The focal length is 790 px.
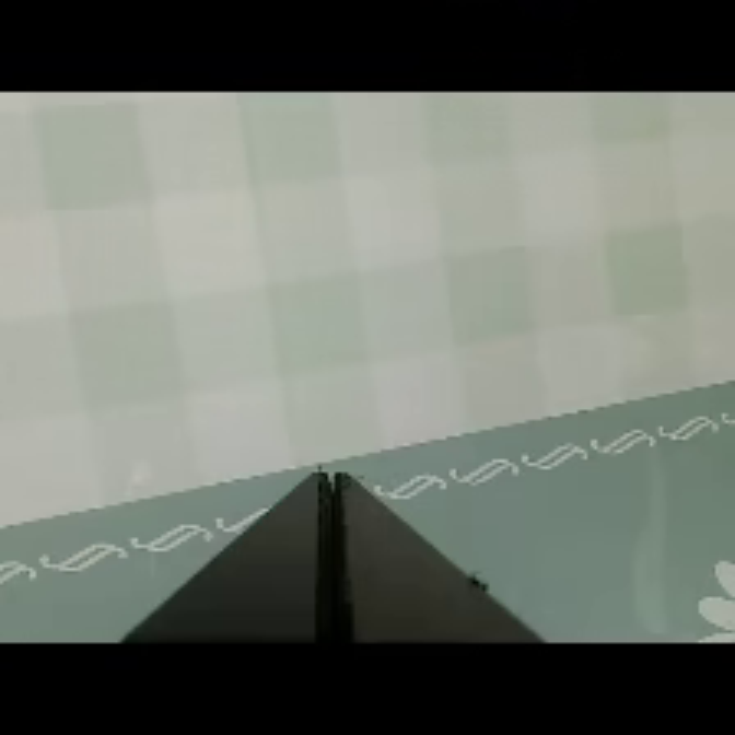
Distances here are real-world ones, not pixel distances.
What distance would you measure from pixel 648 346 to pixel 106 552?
10.28 inches

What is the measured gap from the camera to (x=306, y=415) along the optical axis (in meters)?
0.338

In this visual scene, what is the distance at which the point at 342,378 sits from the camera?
1.116ft

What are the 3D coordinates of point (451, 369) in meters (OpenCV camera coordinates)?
(0.048, -0.005, 0.351)

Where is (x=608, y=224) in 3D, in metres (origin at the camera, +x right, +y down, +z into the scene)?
(0.123, -0.072, 0.364)

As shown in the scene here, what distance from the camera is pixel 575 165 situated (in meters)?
0.358

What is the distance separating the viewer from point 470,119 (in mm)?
345

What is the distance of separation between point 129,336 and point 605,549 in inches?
9.43

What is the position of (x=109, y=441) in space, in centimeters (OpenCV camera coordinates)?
(-9.4, 2.5, 31.9)

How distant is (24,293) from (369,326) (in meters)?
0.140

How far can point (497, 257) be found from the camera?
0.352 meters

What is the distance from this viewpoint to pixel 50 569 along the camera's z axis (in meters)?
0.317

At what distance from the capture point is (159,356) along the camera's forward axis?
12.65 inches

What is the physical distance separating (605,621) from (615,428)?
0.093 m

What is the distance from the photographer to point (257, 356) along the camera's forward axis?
331mm

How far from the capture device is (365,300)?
0.340 metres

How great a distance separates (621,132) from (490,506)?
0.598 ft

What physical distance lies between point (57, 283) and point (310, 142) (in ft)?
0.386
